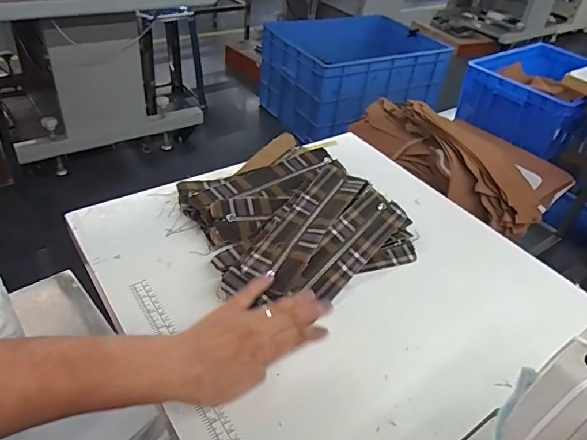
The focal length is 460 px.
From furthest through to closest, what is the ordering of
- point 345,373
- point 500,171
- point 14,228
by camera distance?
point 14,228
point 500,171
point 345,373

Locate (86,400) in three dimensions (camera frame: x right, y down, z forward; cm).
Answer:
(-16.7, 14.6, 37.1)

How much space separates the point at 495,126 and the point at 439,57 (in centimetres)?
94.3

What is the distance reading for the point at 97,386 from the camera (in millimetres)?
370

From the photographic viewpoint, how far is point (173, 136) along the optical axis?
2.110 meters

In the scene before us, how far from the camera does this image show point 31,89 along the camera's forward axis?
1907 millimetres

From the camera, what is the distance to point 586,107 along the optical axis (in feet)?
4.329

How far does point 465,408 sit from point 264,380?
0.208 meters

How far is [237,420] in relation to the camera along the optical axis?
0.431 metres

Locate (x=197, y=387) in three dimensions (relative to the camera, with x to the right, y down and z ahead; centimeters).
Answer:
(-8.3, 14.6, 39.9)

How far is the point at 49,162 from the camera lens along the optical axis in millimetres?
1768

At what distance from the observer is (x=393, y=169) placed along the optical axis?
0.773m

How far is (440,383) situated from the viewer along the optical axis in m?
0.490

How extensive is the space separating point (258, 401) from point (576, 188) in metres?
1.583

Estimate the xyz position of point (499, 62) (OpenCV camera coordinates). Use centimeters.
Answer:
(71.9, -55.1, 160.5)

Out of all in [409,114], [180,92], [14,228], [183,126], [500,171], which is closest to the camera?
[500,171]

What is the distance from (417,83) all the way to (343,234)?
6.308 feet

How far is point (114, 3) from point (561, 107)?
1.337 m

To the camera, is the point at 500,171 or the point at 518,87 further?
the point at 518,87

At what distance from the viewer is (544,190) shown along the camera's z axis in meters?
1.196

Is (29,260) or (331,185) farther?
(29,260)

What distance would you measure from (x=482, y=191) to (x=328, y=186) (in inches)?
19.70

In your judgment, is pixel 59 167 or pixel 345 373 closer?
pixel 345 373
